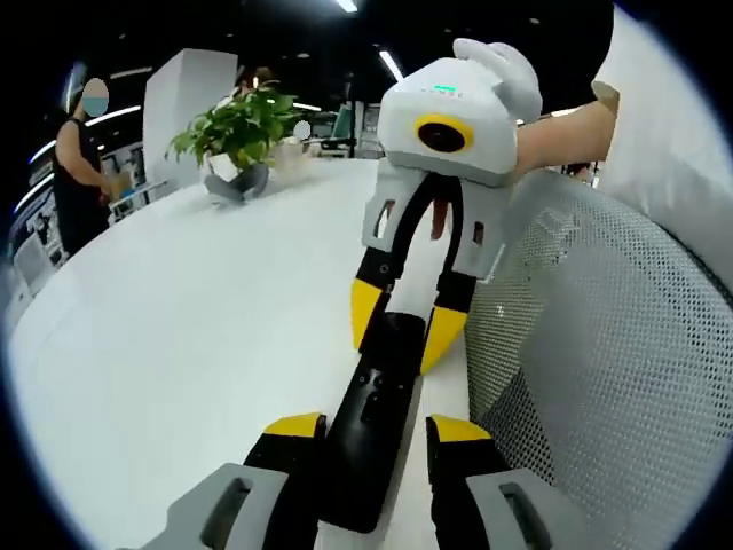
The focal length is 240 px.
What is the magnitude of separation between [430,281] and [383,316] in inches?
3.30

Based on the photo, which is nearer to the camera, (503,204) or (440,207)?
(503,204)

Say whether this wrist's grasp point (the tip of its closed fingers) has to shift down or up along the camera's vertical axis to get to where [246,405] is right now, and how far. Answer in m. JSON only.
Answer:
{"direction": "down", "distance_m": 0.021}

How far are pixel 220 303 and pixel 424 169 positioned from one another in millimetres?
216

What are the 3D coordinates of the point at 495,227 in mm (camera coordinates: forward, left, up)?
(134, -72, 42)

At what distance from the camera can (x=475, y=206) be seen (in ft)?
0.446

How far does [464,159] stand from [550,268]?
0.121 m

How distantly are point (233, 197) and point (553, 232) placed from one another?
571 mm

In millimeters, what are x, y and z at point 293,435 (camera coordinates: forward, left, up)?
(81, 34, -56)

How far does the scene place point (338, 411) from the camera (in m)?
0.134

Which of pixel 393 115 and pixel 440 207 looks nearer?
pixel 393 115

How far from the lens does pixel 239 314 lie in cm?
19.5

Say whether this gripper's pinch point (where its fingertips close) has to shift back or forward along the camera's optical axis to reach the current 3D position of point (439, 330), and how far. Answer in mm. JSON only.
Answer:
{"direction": "forward", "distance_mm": 36}

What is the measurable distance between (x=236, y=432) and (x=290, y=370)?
0.060 m

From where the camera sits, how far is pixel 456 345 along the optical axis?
18.5 centimetres

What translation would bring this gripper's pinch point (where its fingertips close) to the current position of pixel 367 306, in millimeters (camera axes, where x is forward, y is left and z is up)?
(46, 6, 43)

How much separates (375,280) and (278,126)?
57.0 centimetres

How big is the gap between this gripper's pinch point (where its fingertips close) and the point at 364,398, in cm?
1.9

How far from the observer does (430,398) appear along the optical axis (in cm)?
14.7

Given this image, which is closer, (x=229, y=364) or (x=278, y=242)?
(x=229, y=364)

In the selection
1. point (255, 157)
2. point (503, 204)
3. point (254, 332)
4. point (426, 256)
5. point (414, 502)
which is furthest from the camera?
point (255, 157)

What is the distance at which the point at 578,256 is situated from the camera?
137 millimetres

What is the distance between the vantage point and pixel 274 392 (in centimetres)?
14.0

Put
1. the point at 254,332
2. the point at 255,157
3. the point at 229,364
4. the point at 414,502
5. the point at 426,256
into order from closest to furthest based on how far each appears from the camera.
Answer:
1. the point at 414,502
2. the point at 229,364
3. the point at 254,332
4. the point at 426,256
5. the point at 255,157

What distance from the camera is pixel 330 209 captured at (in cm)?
43.7

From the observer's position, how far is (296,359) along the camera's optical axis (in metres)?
0.165

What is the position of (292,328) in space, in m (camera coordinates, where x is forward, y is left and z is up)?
(0.189, 0.071, -0.027)
